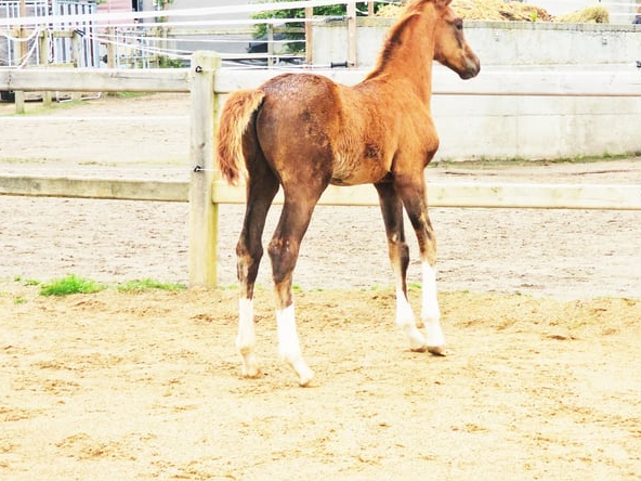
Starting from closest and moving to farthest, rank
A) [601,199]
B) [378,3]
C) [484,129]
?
[601,199]
[484,129]
[378,3]

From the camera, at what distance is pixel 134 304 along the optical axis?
585cm

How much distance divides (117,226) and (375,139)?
491cm

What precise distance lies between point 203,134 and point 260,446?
3.08 metres

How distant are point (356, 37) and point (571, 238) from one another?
5234 millimetres

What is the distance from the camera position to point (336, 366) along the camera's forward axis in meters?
4.49

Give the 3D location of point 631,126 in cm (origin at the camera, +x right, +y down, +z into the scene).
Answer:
(418, -153, 1313)

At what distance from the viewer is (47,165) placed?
11527 mm

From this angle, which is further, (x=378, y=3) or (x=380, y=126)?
(x=378, y=3)

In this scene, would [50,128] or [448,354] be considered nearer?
[448,354]

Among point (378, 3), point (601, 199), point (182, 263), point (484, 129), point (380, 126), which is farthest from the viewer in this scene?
point (378, 3)

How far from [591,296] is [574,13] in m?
11.0

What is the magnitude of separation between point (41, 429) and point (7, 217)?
614 centimetres

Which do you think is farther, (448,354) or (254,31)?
(254,31)

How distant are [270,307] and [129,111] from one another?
10452 millimetres

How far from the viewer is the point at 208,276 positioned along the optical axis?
6076mm

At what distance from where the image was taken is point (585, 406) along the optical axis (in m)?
3.74

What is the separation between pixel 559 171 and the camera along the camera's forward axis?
37.6ft

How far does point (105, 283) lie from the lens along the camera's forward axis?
6462 millimetres

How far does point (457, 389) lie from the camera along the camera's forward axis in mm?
3979

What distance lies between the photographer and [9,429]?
3438mm

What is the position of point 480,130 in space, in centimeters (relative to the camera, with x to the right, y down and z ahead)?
(199, -137, 1219)

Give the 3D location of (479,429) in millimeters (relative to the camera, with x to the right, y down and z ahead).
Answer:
(541, 644, 3375)
